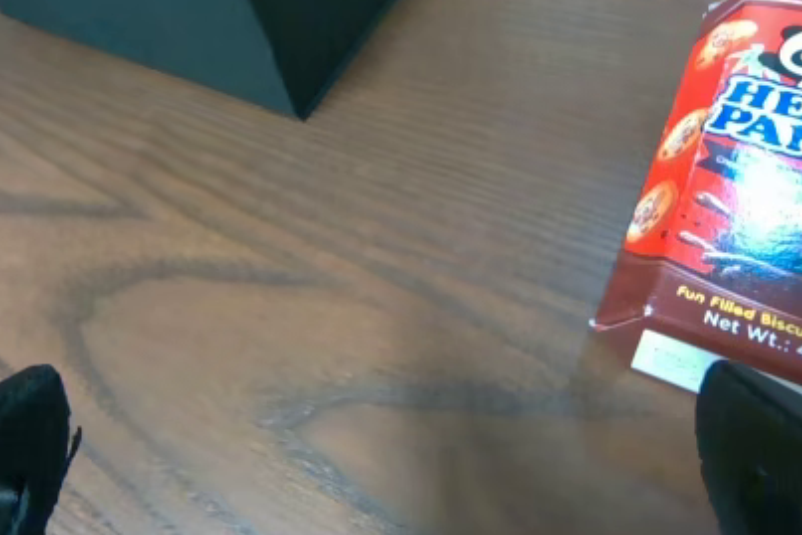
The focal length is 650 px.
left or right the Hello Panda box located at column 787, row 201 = Right.
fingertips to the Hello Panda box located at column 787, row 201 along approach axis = 8.3 cm.
